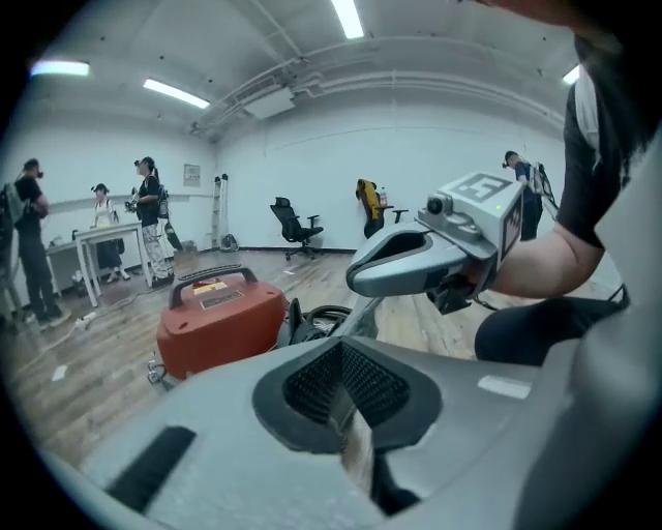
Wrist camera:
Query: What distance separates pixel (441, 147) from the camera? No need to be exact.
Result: 187 cm
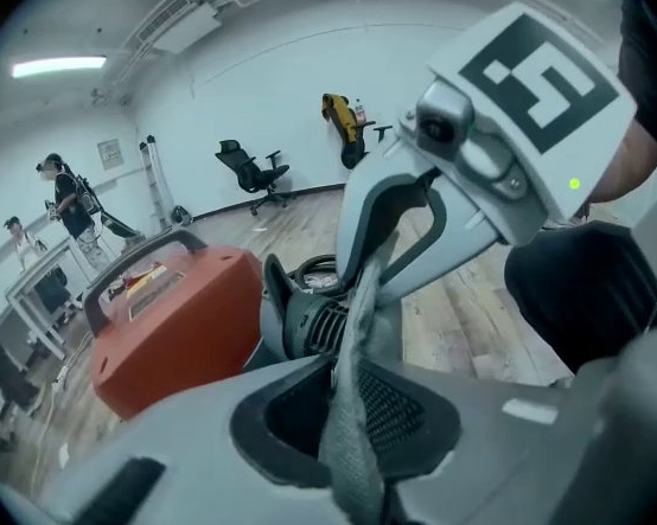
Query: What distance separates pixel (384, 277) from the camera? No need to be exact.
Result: 12 cm
